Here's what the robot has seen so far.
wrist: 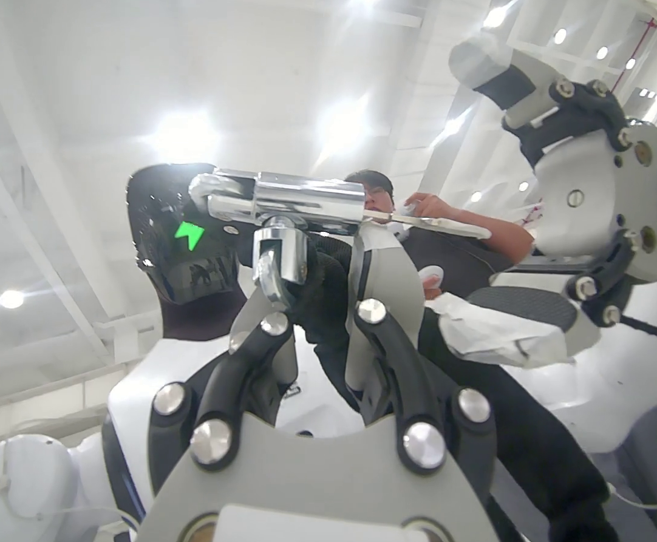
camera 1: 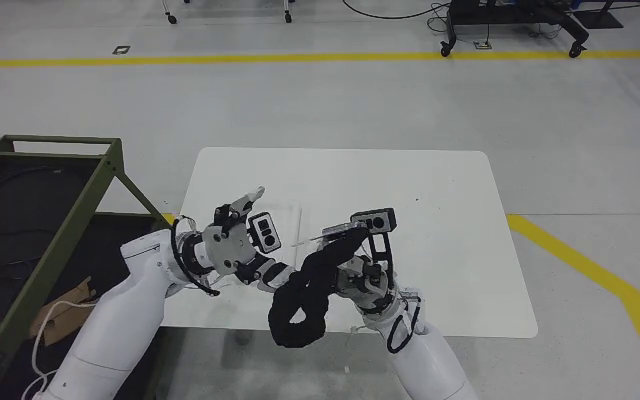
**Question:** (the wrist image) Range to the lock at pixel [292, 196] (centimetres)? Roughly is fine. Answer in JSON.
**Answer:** {"answer_cm": 9}

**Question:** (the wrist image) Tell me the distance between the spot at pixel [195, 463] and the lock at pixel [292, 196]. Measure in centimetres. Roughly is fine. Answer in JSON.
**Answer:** {"answer_cm": 7}

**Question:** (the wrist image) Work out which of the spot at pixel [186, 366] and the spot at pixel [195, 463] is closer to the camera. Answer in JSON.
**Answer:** {"answer": "spot at pixel [195, 463]"}

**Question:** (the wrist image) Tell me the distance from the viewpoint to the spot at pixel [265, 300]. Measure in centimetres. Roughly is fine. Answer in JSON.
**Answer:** {"answer_cm": 9}

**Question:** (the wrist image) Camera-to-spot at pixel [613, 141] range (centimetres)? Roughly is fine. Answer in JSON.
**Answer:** {"answer_cm": 12}

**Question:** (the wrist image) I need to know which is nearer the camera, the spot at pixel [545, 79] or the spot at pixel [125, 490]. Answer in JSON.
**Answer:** {"answer": "spot at pixel [545, 79]"}

